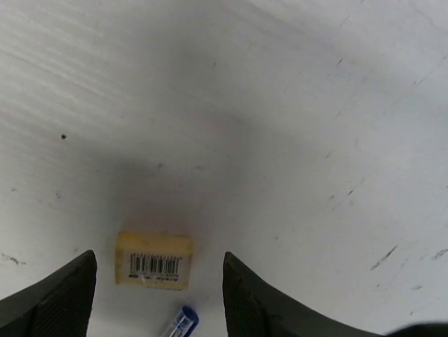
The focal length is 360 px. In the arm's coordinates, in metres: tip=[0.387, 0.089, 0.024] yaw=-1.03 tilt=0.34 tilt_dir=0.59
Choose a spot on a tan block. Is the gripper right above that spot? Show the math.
Tan block: at (154, 258)
Where the gripper would land: (158, 256)
Error right in the picture ~ -0.001 m
Error up in the picture ~ 0.000 m
Picture right, in the arm's axes = (cos(yaw), sin(yaw)) = (cos(-1.03), sin(-1.03)) = (0.515, -0.857)
Picture up, in the arm's axes = (-sin(yaw), cos(yaw)) = (0.857, 0.515)
Move = error right * picture right + error up * picture up = -0.001 * (0.515, -0.857) + 0.000 * (0.857, 0.515) = (-0.001, 0.001) m
Goal = tip + move = (0.387, 0.089) + (-0.001, 0.001) = (0.386, 0.090) m
Distance to move = sqrt((-0.001)**2 + 0.001**2) = 0.001 m
Lined up (within 0.02 m)? 0.001 < 0.02, so yes
